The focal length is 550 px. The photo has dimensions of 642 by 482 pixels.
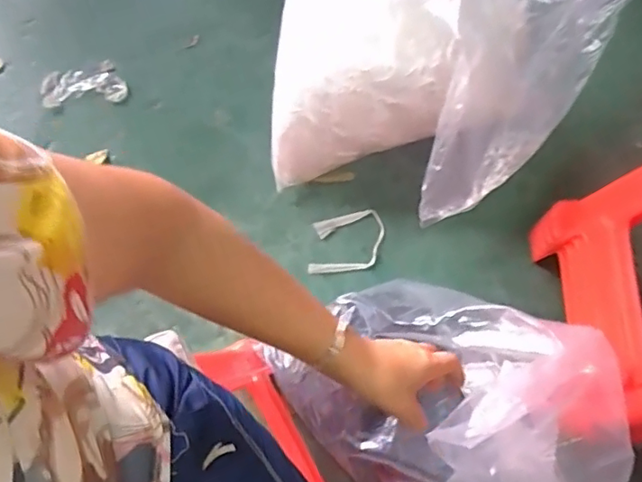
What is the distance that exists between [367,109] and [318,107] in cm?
8.5

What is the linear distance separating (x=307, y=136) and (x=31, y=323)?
82.3cm

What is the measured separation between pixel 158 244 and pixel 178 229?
0.01 m

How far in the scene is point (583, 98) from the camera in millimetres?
1259

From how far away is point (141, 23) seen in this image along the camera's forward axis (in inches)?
45.38

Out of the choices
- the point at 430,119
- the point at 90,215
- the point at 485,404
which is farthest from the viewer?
the point at 430,119

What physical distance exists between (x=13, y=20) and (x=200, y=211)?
1.13 m

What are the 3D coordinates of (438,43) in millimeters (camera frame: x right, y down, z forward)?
(184, -307, 845)

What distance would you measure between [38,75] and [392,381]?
1.11 metres

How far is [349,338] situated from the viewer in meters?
0.44

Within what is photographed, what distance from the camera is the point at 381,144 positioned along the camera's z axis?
3.276 feet

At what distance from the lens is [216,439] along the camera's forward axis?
1.313 feet

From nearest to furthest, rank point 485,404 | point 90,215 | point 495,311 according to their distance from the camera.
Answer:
point 90,215
point 485,404
point 495,311

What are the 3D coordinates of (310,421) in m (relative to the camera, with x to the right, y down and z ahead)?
(-0.016, 0.294, 0.897)

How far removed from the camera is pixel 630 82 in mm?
1194

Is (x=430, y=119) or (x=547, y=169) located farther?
(x=547, y=169)

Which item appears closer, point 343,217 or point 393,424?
point 393,424

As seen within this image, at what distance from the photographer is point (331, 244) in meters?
1.04

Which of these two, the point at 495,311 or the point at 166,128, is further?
the point at 166,128

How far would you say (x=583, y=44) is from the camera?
0.82 m

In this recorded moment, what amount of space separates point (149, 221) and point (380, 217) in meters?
0.75

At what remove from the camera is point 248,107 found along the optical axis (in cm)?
121.0

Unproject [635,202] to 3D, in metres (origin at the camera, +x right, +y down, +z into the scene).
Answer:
(0.410, -0.050, 0.693)
